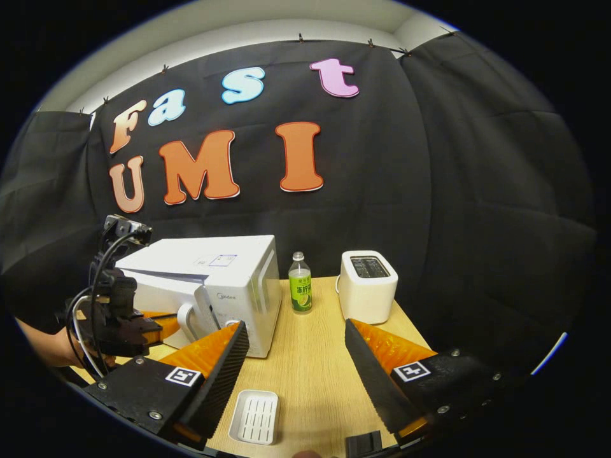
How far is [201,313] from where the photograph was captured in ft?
0.837

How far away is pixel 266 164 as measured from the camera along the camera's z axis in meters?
0.660

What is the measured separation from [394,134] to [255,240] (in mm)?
655

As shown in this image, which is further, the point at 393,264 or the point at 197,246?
the point at 393,264

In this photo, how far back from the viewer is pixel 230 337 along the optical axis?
0.116 metres

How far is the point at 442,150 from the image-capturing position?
23.05 inches

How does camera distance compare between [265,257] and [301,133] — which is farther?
[301,133]

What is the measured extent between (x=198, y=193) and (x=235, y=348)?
712 millimetres

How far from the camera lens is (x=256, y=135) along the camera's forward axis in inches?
24.87

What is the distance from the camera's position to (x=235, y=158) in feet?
2.130

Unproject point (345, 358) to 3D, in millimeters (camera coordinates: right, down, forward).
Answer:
(87, 291, 321)

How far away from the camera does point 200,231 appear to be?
0.710 meters

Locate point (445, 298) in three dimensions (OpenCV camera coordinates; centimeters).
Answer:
(55.0, 29.8, 60.4)

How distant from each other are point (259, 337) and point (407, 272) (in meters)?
0.689

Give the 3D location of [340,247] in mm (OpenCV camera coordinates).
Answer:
(129, 78, 739)

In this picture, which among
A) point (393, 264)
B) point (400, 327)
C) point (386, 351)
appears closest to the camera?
point (386, 351)

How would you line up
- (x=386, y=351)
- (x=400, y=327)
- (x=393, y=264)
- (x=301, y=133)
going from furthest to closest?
(x=393, y=264) → (x=301, y=133) → (x=400, y=327) → (x=386, y=351)

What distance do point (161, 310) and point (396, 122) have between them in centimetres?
95.1

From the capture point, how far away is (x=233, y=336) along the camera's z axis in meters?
0.117

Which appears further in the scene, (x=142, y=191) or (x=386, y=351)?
(x=142, y=191)

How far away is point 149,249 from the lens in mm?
422

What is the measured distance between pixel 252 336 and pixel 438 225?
74.4 cm

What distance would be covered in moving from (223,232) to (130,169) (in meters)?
0.588
